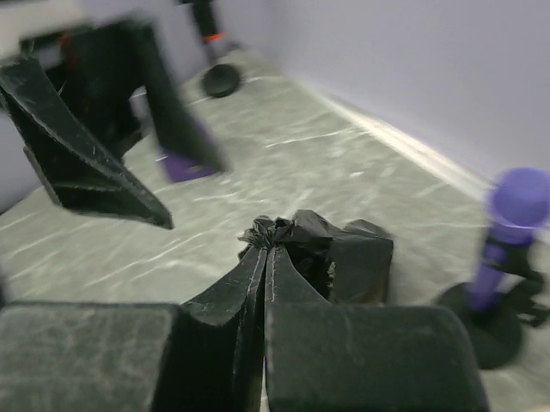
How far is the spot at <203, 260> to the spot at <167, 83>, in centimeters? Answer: Around 39.9 centimeters, point to point.
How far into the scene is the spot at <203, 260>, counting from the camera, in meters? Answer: About 0.591 meters from the camera.
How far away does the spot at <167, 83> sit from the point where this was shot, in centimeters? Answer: Roughly 24.1 centimeters from the viewpoint.
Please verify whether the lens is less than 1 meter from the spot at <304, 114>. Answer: Yep
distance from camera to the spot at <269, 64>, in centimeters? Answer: 82.8 centimeters, roughly.
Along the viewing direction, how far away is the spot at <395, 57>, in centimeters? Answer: Its depth is about 54.1 centimeters.
